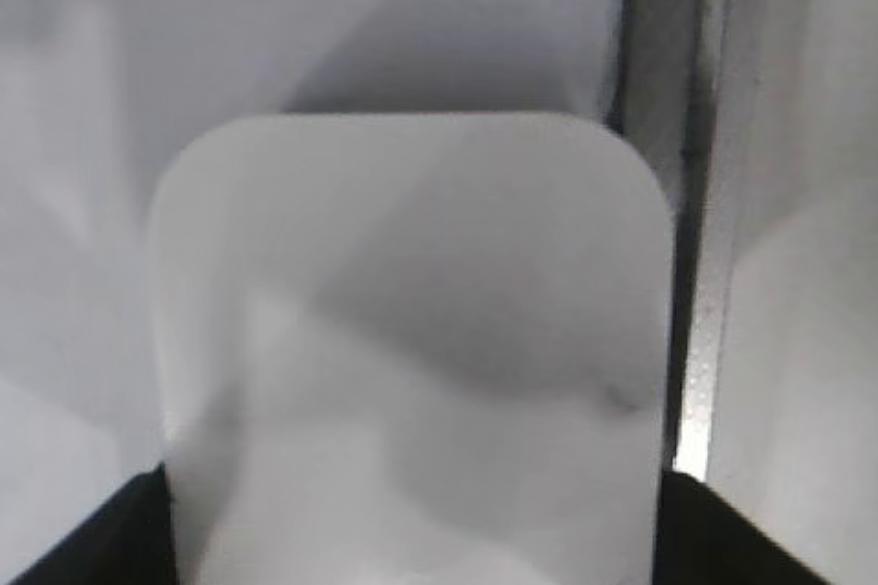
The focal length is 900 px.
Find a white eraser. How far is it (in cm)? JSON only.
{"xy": [415, 397], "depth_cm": 10.5}
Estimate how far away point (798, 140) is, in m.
0.129
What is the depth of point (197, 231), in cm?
10.0
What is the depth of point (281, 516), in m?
0.110
